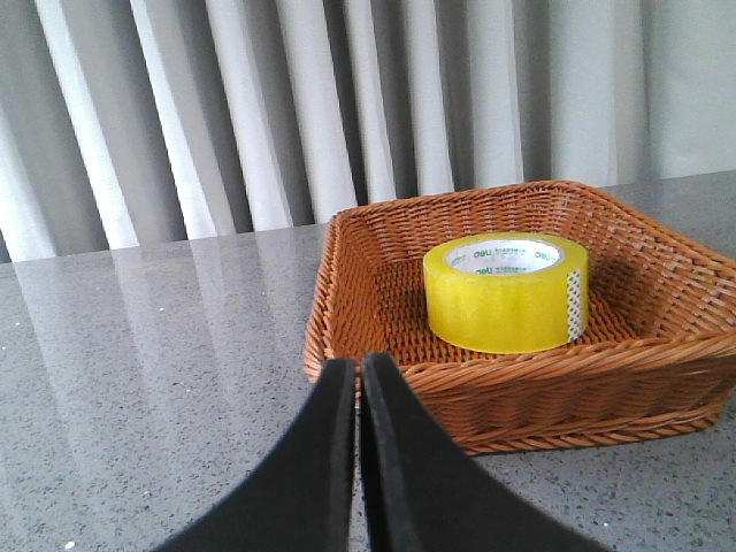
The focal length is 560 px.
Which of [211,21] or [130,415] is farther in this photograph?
[211,21]

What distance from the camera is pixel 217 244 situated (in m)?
0.738

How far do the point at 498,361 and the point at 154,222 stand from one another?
0.641m

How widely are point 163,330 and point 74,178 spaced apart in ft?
1.300

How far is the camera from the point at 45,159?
0.766 metres

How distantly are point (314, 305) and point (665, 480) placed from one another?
0.666 ft

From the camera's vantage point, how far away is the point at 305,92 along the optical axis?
0.729 meters

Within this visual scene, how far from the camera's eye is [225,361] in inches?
17.04

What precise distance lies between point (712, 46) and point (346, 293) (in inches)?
24.02

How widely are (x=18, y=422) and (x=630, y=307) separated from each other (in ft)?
1.421

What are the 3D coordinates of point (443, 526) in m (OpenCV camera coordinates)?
(0.008, 0.030, 0.061)

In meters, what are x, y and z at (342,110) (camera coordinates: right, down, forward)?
(-0.035, -0.185, 0.747)

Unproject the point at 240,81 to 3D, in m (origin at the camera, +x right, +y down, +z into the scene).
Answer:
(-0.162, -0.215, 0.717)

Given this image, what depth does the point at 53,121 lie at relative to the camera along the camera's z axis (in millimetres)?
758

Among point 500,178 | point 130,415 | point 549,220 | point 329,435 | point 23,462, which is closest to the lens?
point 329,435

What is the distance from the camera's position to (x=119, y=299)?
23.44 inches

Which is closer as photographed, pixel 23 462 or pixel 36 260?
pixel 23 462

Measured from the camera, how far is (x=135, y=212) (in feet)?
2.523

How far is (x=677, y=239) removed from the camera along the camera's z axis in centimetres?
37.1

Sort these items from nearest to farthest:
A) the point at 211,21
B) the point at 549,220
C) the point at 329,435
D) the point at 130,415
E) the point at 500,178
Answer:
the point at 329,435, the point at 130,415, the point at 549,220, the point at 211,21, the point at 500,178

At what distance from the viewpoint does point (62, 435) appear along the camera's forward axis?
14.64 inches

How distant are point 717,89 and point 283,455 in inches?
32.34

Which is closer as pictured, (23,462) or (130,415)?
(23,462)
